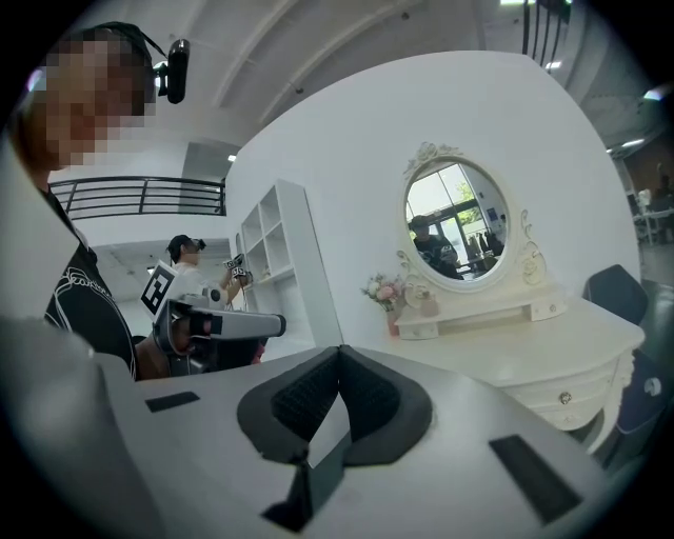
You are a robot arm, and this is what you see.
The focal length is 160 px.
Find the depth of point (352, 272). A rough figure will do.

98 cm.

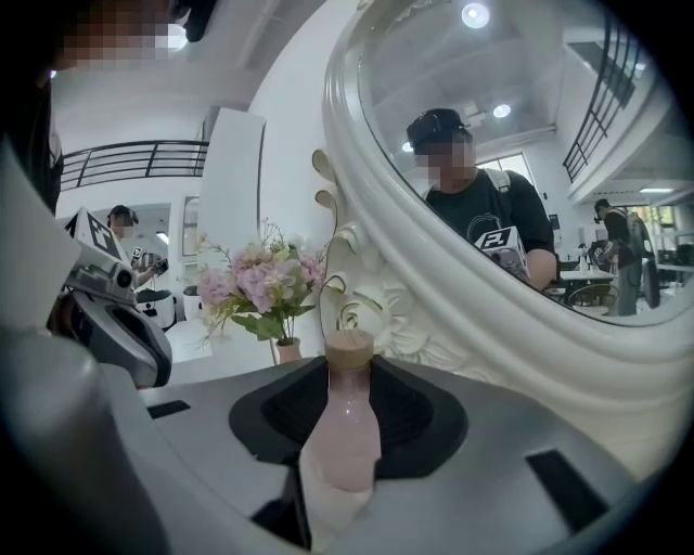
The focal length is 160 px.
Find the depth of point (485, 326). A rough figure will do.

8 cm.

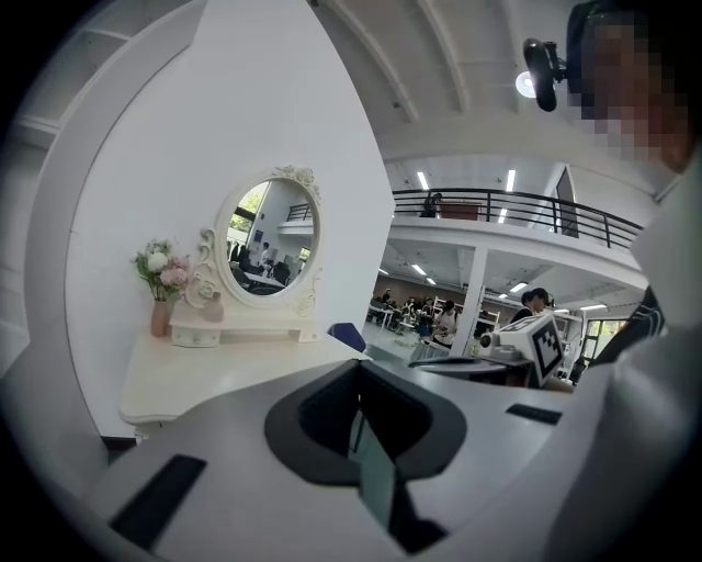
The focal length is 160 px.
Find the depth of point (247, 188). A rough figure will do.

55 cm.

